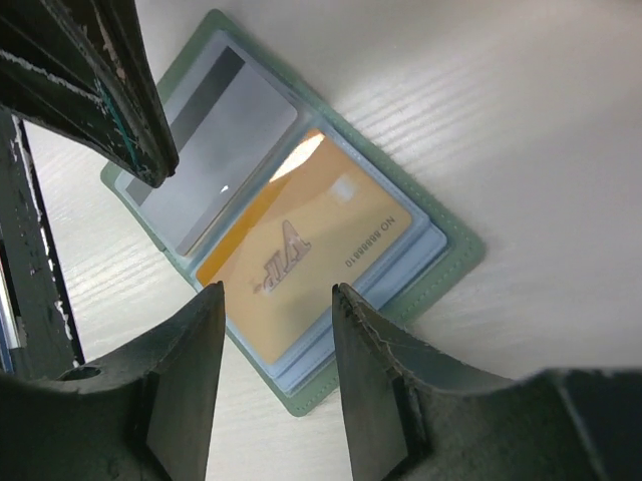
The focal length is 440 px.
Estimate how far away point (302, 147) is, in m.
0.174
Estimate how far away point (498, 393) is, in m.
0.040
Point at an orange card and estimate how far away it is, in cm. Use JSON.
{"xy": [310, 252], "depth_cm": 17.3}
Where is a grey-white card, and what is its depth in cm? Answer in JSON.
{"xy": [225, 140], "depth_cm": 19.2}
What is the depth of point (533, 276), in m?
0.147
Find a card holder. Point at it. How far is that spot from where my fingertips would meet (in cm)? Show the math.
Where the fingertips would meet: at (277, 291), depth ~ 15.0 cm
Card holder: at (360, 152), depth ~ 16.6 cm
Forward = object depth - fingertip depth = 16.6 - 15.0 = 1.6 cm
Right of the fingertips ~ 3.2 cm
Down from the fingertips ~ -5.1 cm
Distance = sqrt(forward**2 + right**2 + down**2) = sqrt(1.6**2 + 3.2**2 + (-5.1)**2) = 6.2 cm
